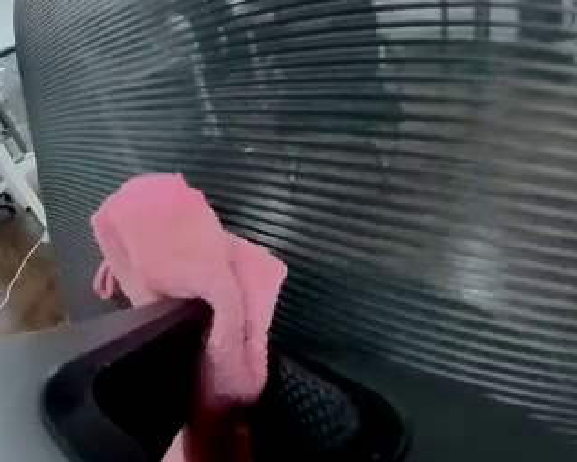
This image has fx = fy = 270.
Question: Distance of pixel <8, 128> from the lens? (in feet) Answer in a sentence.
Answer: Pixel <8, 128> has a depth from the camera of 6.4 feet.

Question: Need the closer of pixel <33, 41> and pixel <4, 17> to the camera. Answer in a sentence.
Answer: Comparing pixel <33, 41> and pixel <4, 17>, the smaller distance from the camera belongs to pixel <33, 41>.

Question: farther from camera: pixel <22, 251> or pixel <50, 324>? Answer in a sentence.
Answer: In this photo, of pixel <22, 251> and pixel <50, 324>, the more distant one is pixel <22, 251>.

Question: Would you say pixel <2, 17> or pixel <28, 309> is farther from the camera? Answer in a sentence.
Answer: Of pixel <2, 17> and pixel <28, 309>, the one with the larger depth is pixel <2, 17>.

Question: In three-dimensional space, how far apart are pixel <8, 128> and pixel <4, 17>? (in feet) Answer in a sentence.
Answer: The direct distance between pixel <8, 128> and pixel <4, 17> works out to 4.2 feet.

